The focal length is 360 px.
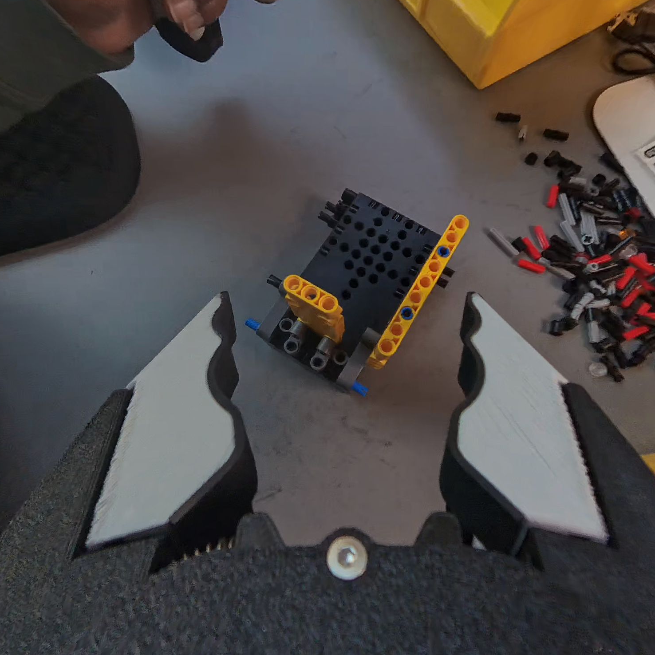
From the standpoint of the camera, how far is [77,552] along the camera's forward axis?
59mm

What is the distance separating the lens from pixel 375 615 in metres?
0.046

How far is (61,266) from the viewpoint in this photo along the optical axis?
23.9cm

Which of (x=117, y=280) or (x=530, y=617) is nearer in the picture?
(x=530, y=617)

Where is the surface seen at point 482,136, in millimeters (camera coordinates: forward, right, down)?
(246, 111, -135)

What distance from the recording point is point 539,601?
45mm

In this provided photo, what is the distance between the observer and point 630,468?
65 millimetres

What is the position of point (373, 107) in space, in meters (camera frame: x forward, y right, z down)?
(0.257, 0.035, -0.159)

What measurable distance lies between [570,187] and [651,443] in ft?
0.539

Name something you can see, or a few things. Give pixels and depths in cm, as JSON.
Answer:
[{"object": "long yellow beam", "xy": [423, 289], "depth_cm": 14.5}, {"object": "small brick model", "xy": [367, 261], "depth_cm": 20.6}]

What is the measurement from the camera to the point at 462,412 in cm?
7.9

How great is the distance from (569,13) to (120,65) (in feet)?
0.935

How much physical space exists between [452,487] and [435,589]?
0.027 m

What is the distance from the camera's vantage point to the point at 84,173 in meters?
0.233

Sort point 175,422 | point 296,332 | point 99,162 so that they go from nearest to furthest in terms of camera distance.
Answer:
point 175,422
point 296,332
point 99,162

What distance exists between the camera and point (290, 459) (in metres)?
0.200

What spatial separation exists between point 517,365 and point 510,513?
43 mm

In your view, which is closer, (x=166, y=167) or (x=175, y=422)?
(x=175, y=422)
